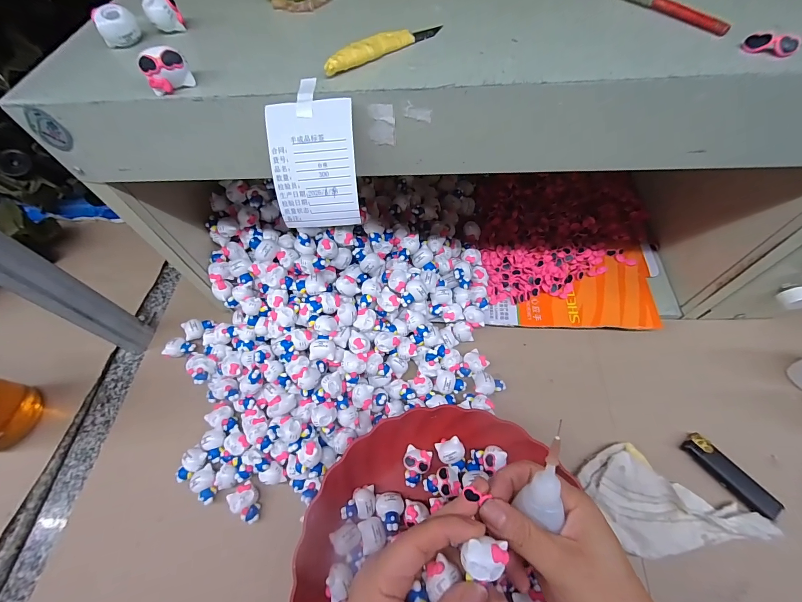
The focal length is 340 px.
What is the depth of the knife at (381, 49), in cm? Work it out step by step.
Opposite edges: (323, 70), (440, 25)
True span parallel to the image plane ~ 7.9 cm
Span in the image = sqrt((440 - 323)**2 + (70 - 25)**2) = 125 px
Depth = focal length * true span / span in the image = 340 * 7.9 / 125 = 21.5 cm
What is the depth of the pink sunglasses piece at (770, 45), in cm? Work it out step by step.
Opposite edges: (743, 41), (798, 47)
True span parallel to the image plane ~ 3.0 cm
Span in the image = sqrt((798 - 743)**2 + (47 - 41)**2) = 55 px
Depth = focal length * true span / span in the image = 340 * 3.0 / 55 = 18.5 cm
